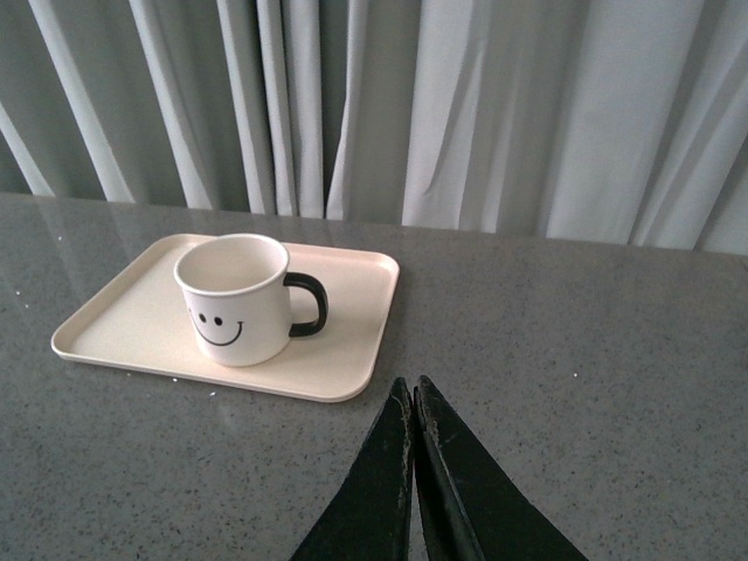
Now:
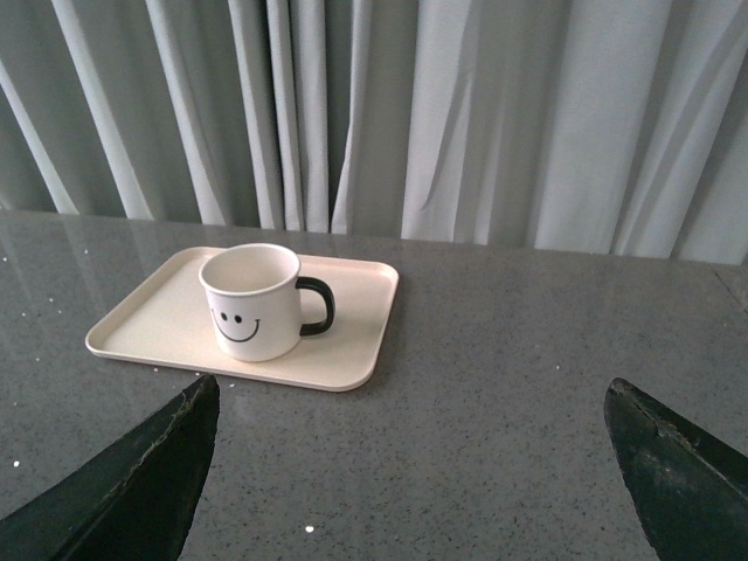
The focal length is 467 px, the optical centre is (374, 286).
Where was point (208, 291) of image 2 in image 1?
[185, 290]
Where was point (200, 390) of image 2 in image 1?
on the gripper
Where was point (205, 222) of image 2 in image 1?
[190, 206]
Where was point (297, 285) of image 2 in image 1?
[285, 282]
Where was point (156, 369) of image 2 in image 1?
[129, 374]
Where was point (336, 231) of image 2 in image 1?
[331, 217]
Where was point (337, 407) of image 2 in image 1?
[329, 420]
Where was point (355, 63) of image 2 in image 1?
[353, 30]
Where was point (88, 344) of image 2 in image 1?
[53, 345]
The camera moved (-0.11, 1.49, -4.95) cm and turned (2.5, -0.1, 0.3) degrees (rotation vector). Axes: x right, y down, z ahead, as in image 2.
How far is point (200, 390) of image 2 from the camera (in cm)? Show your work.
Same point in image 1: it moves with the camera, so can't triangulate
Depth by eye ≈ 8.9 cm
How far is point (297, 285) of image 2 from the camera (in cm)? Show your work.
Same point in image 1: (285, 282)
Lens distortion: small
With the camera's turn undone = (285, 282) rotated by (-2.5, 0.1, -0.3) degrees = (286, 303)
Shift in y = 303 - 285 = 18 px
Pixels from centre = 303 - 286 = 17 px
Depth = (focal length * move down - pixels from centre * move ahead) / shift = (467 * 1.49 - 17 * (-4.95)) / 18 = (695.83 - (-84.15)) / 18 = 779.98 / 18 = 43.3 cm
